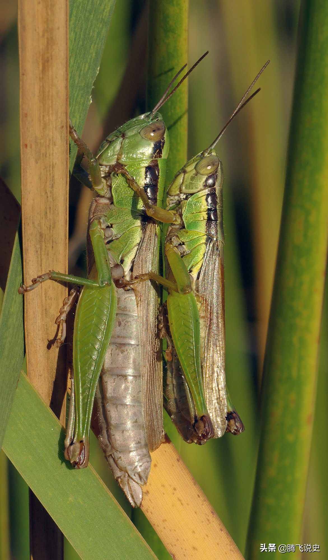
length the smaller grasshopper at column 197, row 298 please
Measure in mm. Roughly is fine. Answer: 33 millimetres
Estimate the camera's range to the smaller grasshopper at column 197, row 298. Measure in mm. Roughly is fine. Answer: 47 millimetres
